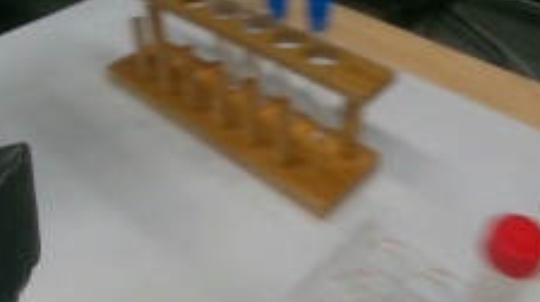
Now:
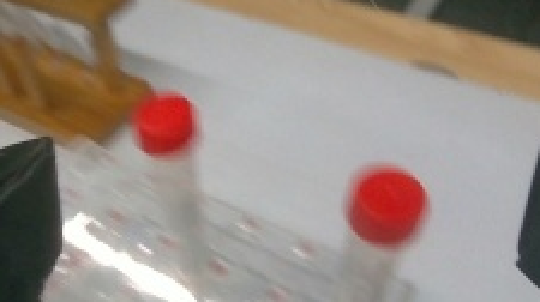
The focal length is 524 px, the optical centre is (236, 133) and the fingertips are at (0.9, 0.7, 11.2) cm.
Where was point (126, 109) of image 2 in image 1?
[356, 175]
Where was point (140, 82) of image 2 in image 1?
[372, 153]
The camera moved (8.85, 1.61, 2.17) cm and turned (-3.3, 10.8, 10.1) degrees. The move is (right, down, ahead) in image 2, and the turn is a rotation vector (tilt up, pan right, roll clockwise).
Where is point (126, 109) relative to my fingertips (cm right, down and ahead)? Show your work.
Match in image 1: (356, 175)
Lens distortion: small
With the camera's turn undone = (356, 175) rotated by (3.3, -10.8, -10.1) degrees = (258, 132)
Disparity in x = 258 − 126 = 132 px
Pixels from centre = 258 − 236 = 22 px
Depth = (focal length × move right − pixels from centre × move ahead) ÷ disparity = (524 × 8.85 − 22 × 2.17) ÷ 132 = (4637.4 − 47.74) ÷ 132 = 4589.66 ÷ 132 = 34.8 cm
Right of the camera = (x − centre x) × depth ÷ focal length = (126 − 236) × 34.8 ÷ 524 = -7.3 cm
Down from the camera = (y − centre y) × depth ÷ focal length = (109 − 133) × 34.8 ÷ 524 = -1.6 cm
From the fingertips = (right, down, depth) − fingertips = (-7.3, -1.6, 34.8) − (0.9, 0.7, 11.2) = (-8.2, -2.3, 23.6) cm
Would closing now pinch that exact spot? no
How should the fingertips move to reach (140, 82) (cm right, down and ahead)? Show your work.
Match in image 1: (372, 153)
Lens distortion: small
With the camera's turn undone = (372, 153) rotated by (3.3, -10.8, -10.1) degrees = (270, 108)
Disparity in x = 270 − 140 = 130 px
Pixels from centre = 270 − 236 = 34 px
Depth = (focal length × move right − pixels from centre × move ahead) ÷ disparity = (524 × 8.85 − 34 × 2.17) ÷ 130 = (4637.4 − 73.78) ÷ 130 = 4563.62 ÷ 130 = 35.1 cm
Right of the camera = (x − centre x) × depth ÷ focal length = (140 − 236) × 35.1 ÷ 524 = -6.4 cm
Down from the camera = (y − centre y) × depth ÷ focal length = (82 − 133) × 35.1 ÷ 524 = -3.4 cm
From the fingertips = (right, down, depth) − fingertips = (-6.4, -3.4, 35.1) − (0.9, 0.7, 11.2) = (-7.3, -4.1, 23.9) cm
Would closing now pinch that exact spot? no
